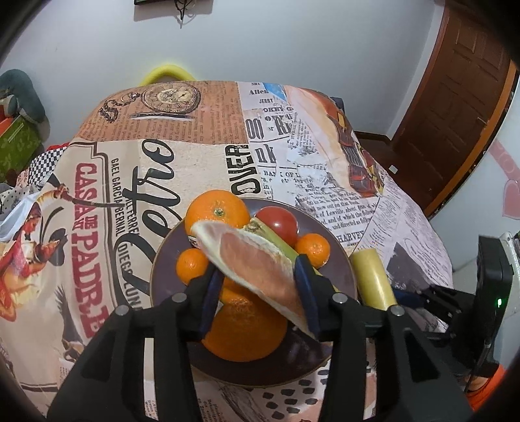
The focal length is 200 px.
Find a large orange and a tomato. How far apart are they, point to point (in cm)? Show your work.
Large orange: pixel (221, 205), depth ≈ 17.4 cm
Tomato: pixel (277, 218), depth ≈ 17.9 cm
Difference across the image ≈ 5.1 cm
Depth difference = 17.9 − 17.4 = 0.5 cm
Total distance = √(difference across the image² + depth difference²) = √(5.1² + 0.5²) = 5.1 cm
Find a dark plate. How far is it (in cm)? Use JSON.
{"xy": [298, 355], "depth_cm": 13.1}
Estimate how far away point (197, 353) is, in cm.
11.9
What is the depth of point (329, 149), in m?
0.332
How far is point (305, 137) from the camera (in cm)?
34.8
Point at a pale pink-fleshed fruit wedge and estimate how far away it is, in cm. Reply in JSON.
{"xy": [248, 258], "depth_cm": 10.8}
